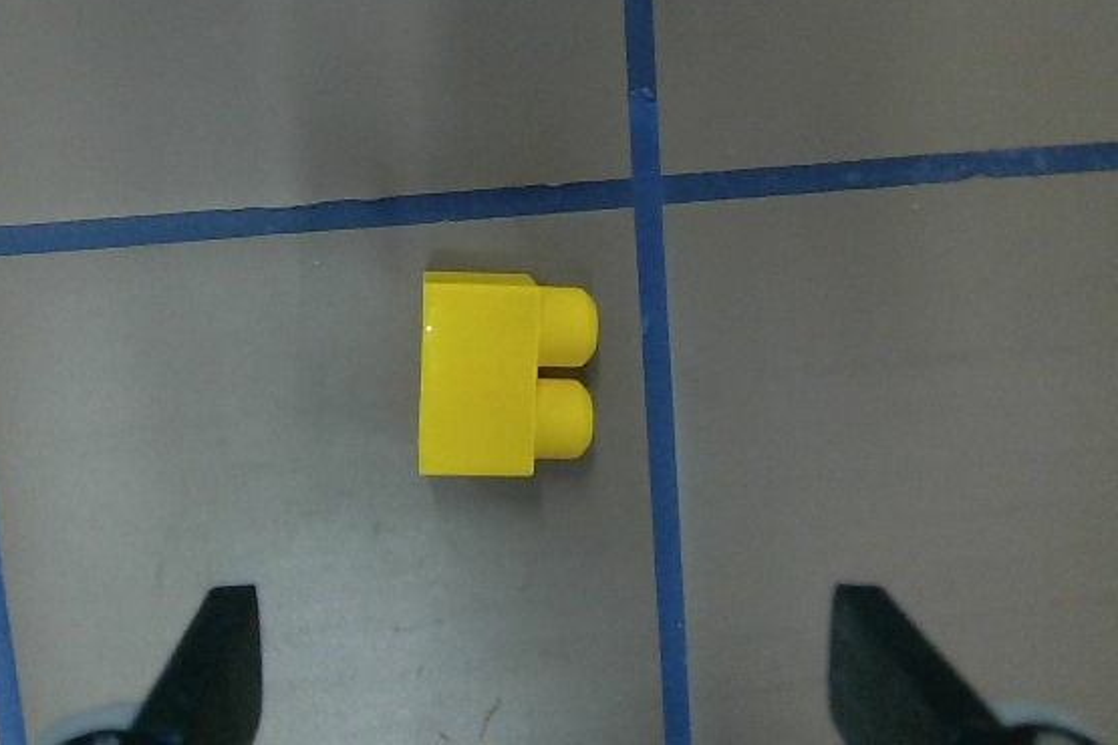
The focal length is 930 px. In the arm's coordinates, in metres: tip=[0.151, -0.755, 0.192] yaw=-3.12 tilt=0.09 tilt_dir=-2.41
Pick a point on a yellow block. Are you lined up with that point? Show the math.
Yellow block: pixel (494, 417)
Spot straight below the gripper: (492, 420)
Offset right in the image ≈ 0.000 m
Offset up in the image ≈ 0.001 m
Image right, in the arm's axes = (cos(yaw), sin(yaw)) = (cos(-3.12), sin(-3.12)) = (-1.000, -0.022)
Image up, in the arm's axes = (-sin(yaw), cos(yaw)) = (0.022, -1.000)
Move = offset right × image right + offset up × image up = 0.000 × (-1.000, -0.022) + 0.001 × (0.022, -1.000) = (0.000, -0.001) m
Target = tip + move = (0.151, -0.755) + (0.000, -0.001) = (0.151, -0.756) m
Distance to move = √(0.000² + (-0.001)²) = 0.001 m
Lined up (within 0.02 m)? 0.001 < 0.02, so yes
